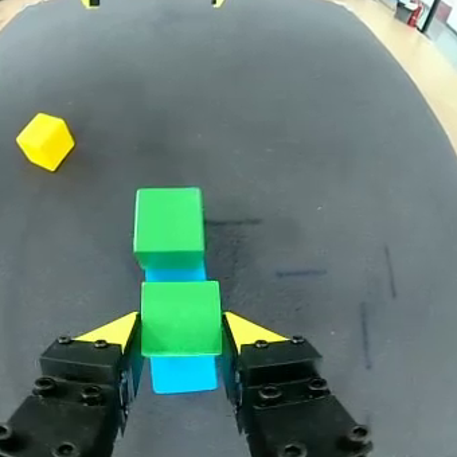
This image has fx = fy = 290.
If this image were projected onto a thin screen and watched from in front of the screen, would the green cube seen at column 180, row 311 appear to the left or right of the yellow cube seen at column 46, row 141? right
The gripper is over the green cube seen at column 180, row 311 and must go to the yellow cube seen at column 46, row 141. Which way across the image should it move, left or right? left
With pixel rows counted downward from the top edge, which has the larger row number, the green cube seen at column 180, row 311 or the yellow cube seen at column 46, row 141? the green cube
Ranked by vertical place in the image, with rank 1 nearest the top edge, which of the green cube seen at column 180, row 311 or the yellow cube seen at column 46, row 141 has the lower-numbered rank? the yellow cube
